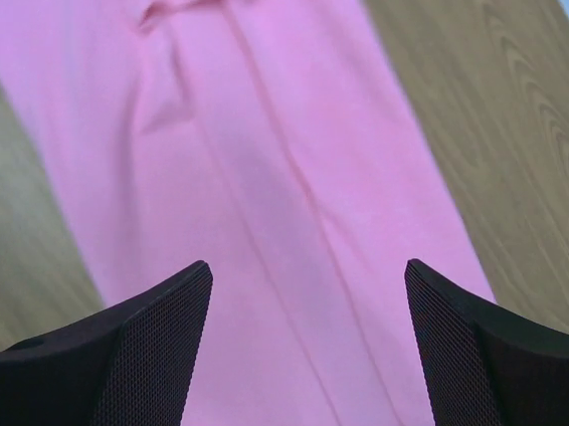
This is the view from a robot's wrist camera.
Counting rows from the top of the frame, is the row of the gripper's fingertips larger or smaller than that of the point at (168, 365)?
smaller
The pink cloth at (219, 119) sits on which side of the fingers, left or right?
left
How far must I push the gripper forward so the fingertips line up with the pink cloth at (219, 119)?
0.14 m
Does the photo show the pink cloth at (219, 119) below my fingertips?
no
